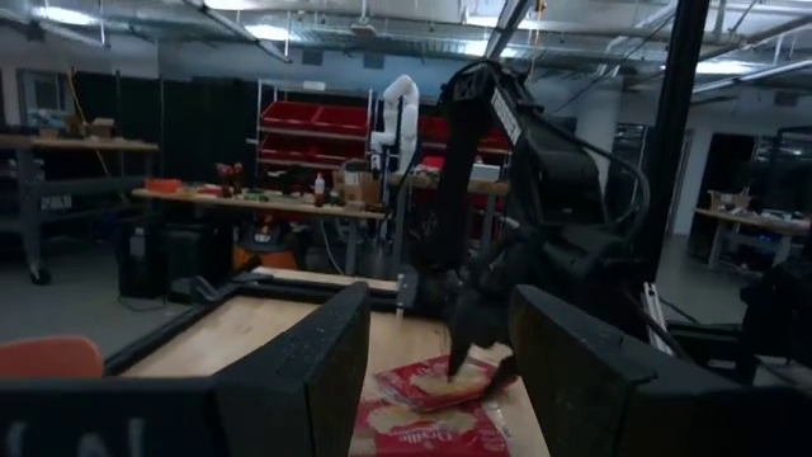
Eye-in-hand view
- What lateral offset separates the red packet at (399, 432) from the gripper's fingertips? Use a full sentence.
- Seen from the wrist camera, the red packet at (399, 432) is offset from the fingertips by 2.1 cm left.
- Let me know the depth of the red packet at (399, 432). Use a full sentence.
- The red packet at (399, 432) is at a depth of 43.1 cm.
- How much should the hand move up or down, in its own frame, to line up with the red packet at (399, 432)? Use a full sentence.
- The up/down offset of the red packet at (399, 432) from the tool axis, in the gripper frame, is 28.9 cm down.
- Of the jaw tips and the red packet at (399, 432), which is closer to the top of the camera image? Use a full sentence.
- The jaw tips are nearer the top of the camera image than the red packet at (399, 432).
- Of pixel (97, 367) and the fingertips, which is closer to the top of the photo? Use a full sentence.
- The fingertips are nearer the top of the photo than pixel (97, 367).
